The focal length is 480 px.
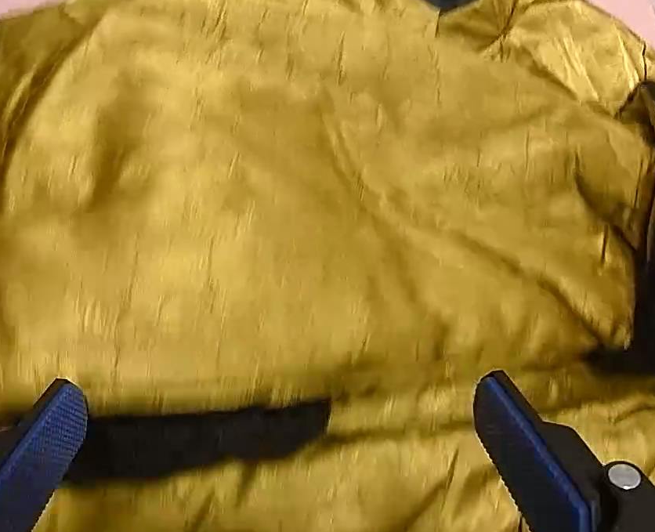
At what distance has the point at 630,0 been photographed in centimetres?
35.2

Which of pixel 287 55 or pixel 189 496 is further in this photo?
pixel 287 55

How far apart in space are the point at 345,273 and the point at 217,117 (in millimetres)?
86

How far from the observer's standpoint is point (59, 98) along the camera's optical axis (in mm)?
182

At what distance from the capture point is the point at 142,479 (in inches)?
5.87

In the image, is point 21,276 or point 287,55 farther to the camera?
point 287,55

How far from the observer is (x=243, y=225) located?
18.2cm

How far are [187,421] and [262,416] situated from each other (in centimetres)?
2.7

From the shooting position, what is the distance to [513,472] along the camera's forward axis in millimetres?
94

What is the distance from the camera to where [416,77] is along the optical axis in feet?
0.743

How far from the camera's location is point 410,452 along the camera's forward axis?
0.177 m

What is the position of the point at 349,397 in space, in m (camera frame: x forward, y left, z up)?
(0.177, -0.009, -0.050)

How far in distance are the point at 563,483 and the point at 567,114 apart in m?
0.193

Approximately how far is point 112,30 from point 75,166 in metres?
0.082

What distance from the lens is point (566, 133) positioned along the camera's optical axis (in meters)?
0.204

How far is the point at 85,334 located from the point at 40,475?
0.078 meters

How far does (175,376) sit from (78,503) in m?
0.063

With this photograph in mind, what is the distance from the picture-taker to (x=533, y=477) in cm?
8.4

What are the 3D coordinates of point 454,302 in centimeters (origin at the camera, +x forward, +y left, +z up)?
(18.8, -5.1, -1.5)

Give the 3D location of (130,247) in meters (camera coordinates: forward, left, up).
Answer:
(0.165, 0.072, 0.006)
